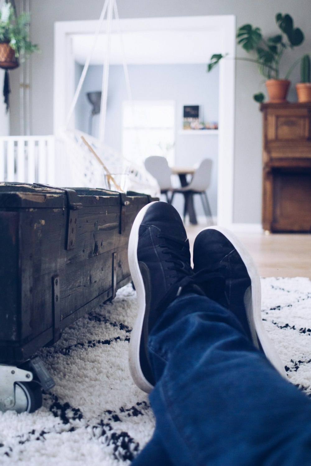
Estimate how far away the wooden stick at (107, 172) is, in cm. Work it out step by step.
Edge pixels: (80, 137), (121, 192)
Actual size ≈ 35.1 cm
Apparent size = √((121 - 80)² + (192 - 137)²) = 69 px
Focal length ≈ 380 px
Distance from the camera = focal length · actual size / apparent size = 380 · 35.1 / 69 = 193.3 cm
